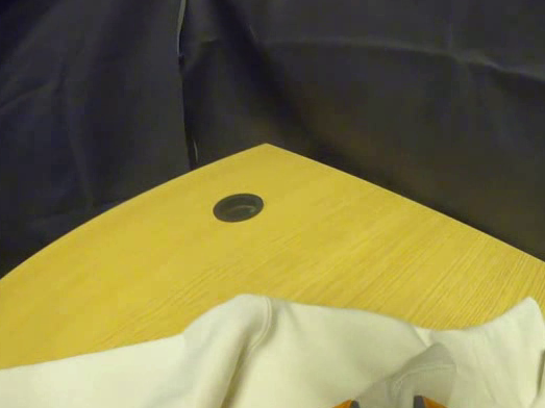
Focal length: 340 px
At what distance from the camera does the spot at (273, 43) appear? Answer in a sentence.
The camera sees the spot at (273, 43) at a depth of 457 millimetres.
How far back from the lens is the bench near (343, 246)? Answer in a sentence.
The z-distance from the camera to the bench near (343, 246) is 305 millimetres.
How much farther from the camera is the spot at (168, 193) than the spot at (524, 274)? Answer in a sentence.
The depth gap between the spot at (524, 274) and the farther spot at (168, 193) is 218 millimetres.
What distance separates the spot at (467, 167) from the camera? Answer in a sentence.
The spot at (467, 167) appears at a camera distance of 294 millimetres.
